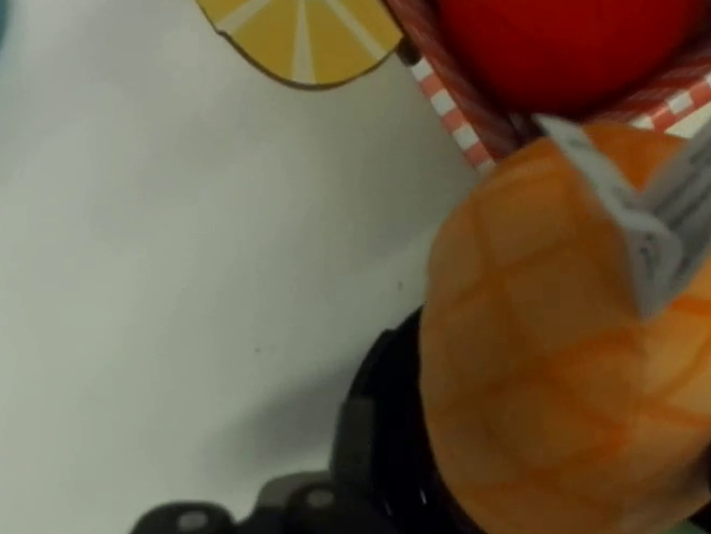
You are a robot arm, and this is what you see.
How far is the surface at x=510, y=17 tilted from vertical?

57 deg

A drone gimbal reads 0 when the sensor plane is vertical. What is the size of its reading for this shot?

80 deg

